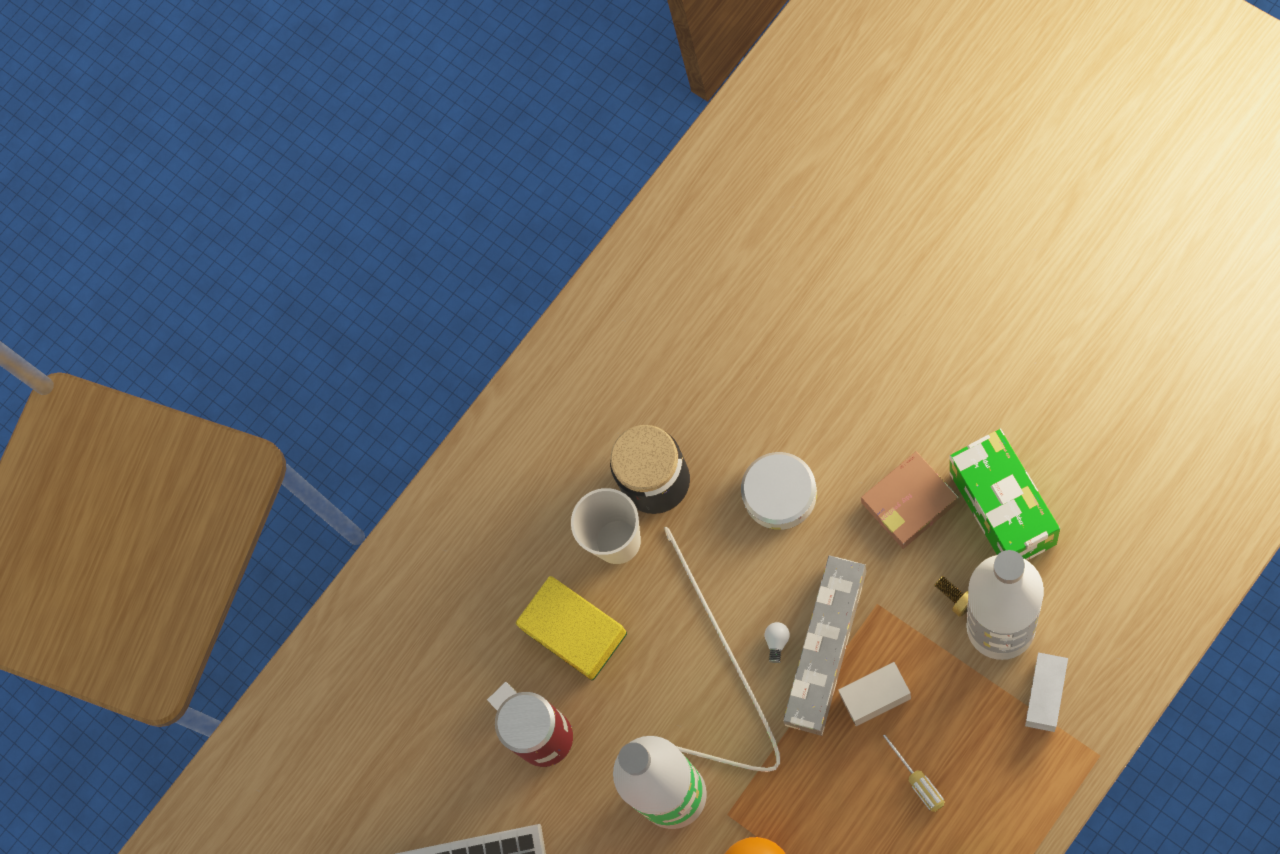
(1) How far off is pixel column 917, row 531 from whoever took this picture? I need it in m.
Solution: about 2.28 m
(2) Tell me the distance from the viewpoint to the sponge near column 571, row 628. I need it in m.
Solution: about 2.29 m
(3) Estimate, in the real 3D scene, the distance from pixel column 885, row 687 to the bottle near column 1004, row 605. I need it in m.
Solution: about 0.22 m
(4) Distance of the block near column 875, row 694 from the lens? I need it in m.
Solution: about 2.22 m
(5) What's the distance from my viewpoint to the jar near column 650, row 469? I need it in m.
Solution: about 2.26 m
